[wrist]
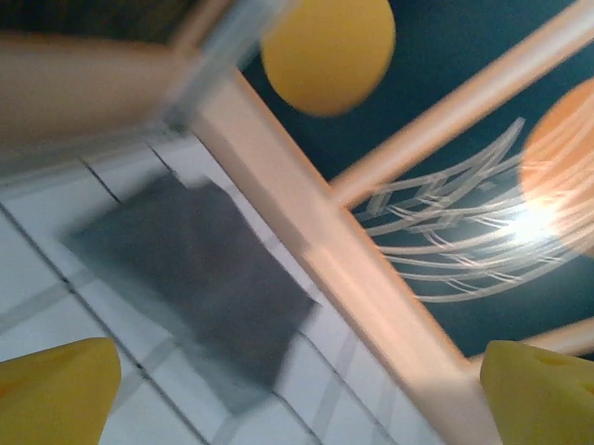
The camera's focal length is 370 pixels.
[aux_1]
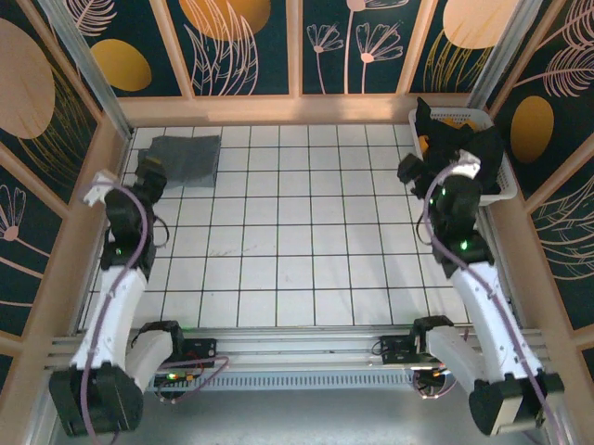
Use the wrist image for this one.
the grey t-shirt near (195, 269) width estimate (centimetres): 24.6
